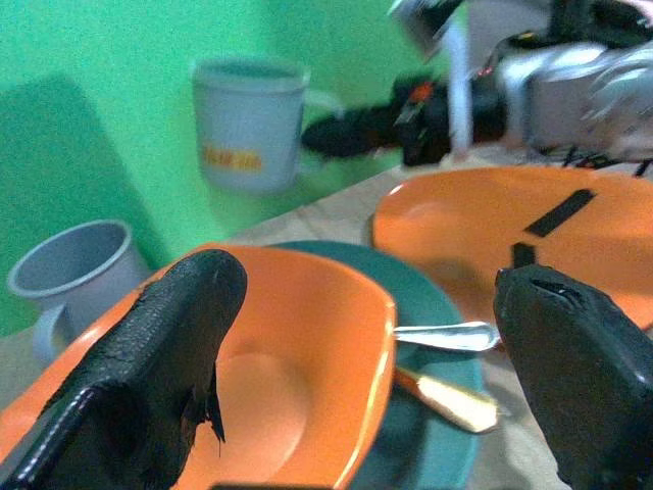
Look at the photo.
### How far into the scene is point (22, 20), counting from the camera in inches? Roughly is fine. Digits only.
11

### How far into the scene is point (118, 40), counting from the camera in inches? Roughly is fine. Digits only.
12

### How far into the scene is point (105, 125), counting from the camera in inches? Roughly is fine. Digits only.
13

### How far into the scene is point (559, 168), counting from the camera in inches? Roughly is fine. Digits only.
15

